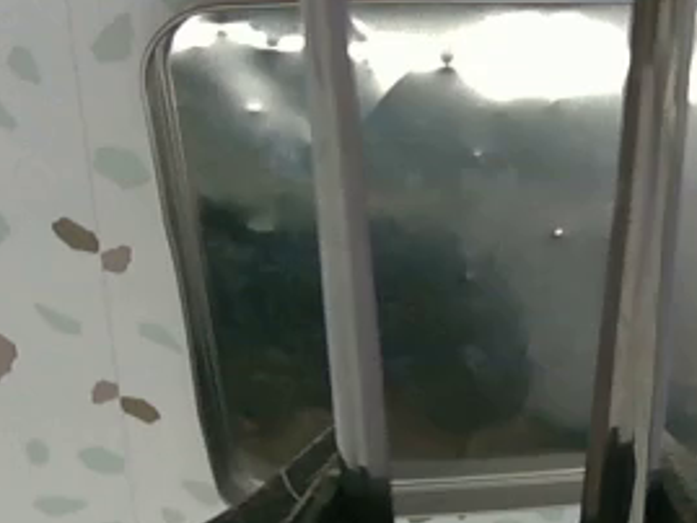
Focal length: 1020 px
does the camera sit more than 20 cm from the spot at pixel (76,218)
1) Yes
2) No
1
Compute the depth of the spot at pixel (537,125) in camera coordinates.
1) 44 cm
2) 28 cm
2
Quick one: the spot at pixel (211,9) or the spot at pixel (164,262), which is farther out from the camera?
1) the spot at pixel (211,9)
2) the spot at pixel (164,262)
2
